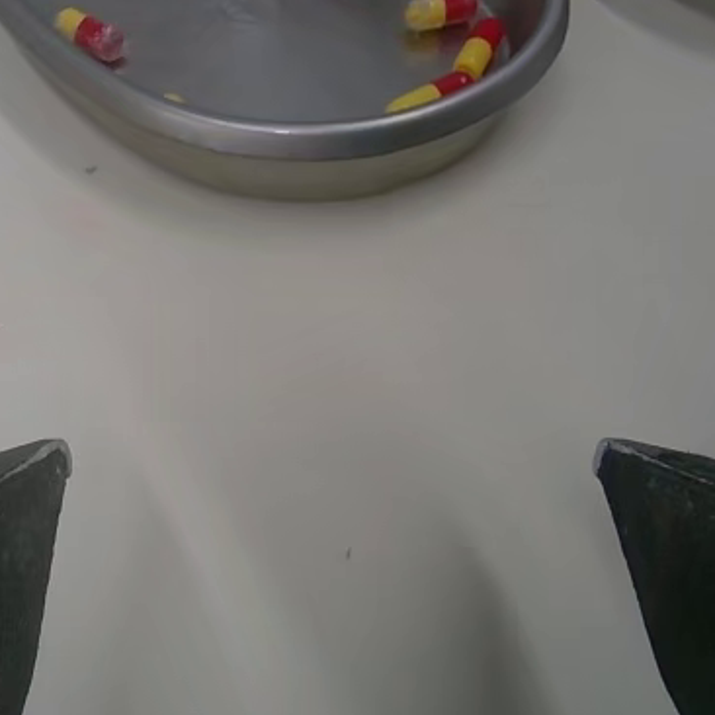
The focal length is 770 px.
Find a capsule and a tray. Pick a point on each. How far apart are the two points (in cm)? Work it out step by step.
Capsule: at (86, 28), depth: about 18.4 cm
Tray: at (278, 38), depth: about 19.0 cm
Offset in the image plane: about 4.6 cm
Depth offset = 19.0 - 18.4 = 0.6 cm
Straight-line distance = sqrt(offset in the image plane^2 + depth offset^2) = sqrt(4.6^2 + 0.6^2) = 4.6 cm
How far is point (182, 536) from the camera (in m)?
0.131
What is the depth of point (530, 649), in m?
0.123
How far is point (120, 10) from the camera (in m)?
0.194
